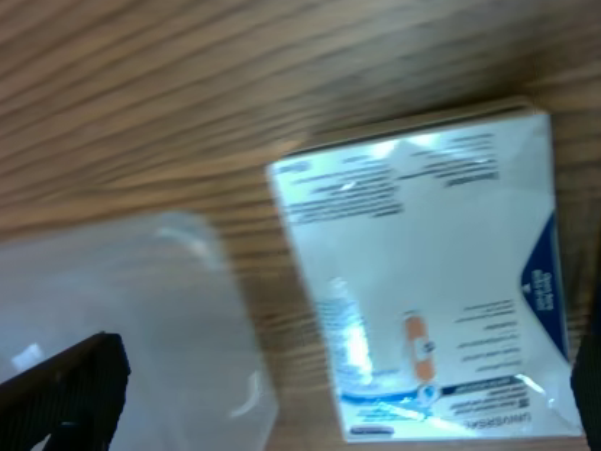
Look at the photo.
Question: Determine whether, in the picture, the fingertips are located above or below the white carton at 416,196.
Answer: Below

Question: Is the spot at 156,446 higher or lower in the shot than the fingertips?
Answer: Lower

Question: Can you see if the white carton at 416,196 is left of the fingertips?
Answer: Nope

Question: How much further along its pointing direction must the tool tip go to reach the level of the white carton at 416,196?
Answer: ~50 millimetres

